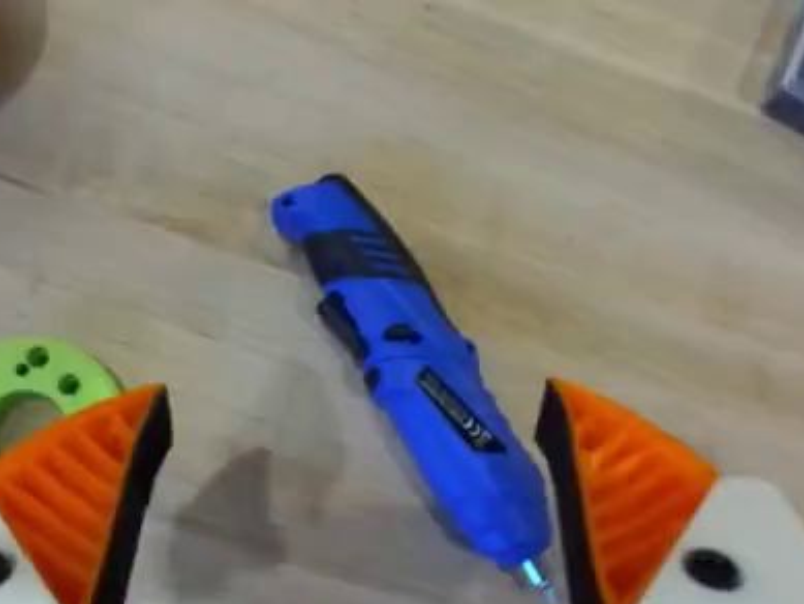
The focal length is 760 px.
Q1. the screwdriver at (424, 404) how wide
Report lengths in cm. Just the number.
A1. 5.3

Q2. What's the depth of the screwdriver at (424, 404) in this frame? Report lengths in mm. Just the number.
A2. 337

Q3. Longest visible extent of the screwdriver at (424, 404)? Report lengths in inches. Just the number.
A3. 8.6

